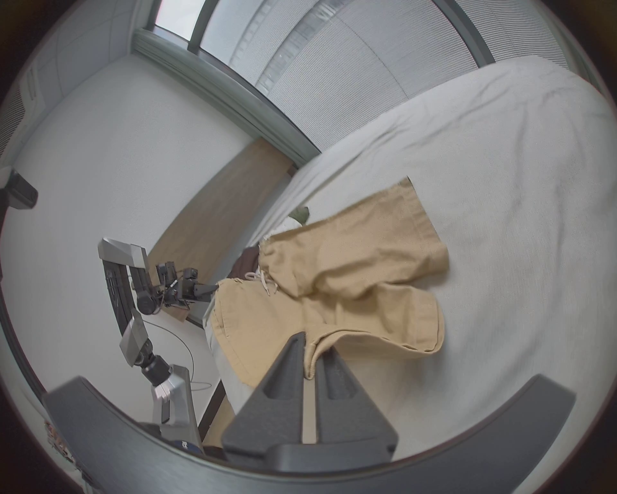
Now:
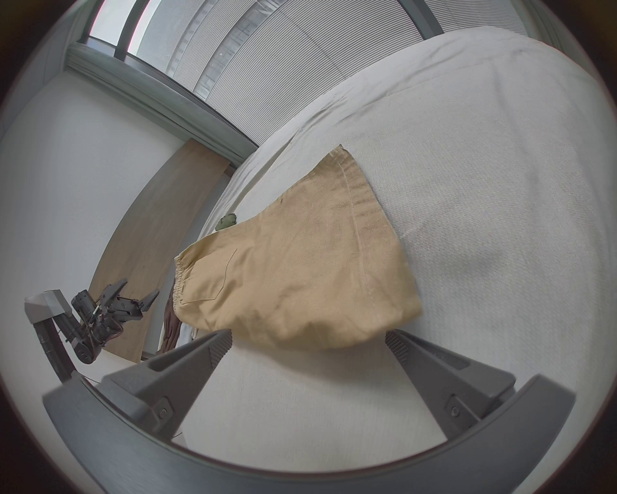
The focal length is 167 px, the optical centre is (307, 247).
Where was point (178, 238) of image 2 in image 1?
[241, 221]
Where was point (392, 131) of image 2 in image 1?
[442, 165]
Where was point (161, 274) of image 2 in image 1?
[222, 249]
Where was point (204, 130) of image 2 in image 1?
[274, 131]
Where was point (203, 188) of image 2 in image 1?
[268, 183]
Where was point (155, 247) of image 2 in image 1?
[220, 226]
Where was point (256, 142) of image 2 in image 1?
[317, 146]
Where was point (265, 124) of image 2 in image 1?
[325, 130]
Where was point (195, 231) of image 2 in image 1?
[256, 218]
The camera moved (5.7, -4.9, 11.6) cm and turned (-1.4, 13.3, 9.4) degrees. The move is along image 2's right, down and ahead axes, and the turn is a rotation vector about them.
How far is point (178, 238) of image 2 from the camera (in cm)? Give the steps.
In image 1: (241, 221)
Lens distortion: too large to triangulate
Estimated depth ≈ 84.7 cm
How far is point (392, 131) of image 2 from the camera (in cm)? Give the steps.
In image 1: (442, 165)
Lens distortion: too large to triangulate
Estimated depth ≈ 17.8 cm
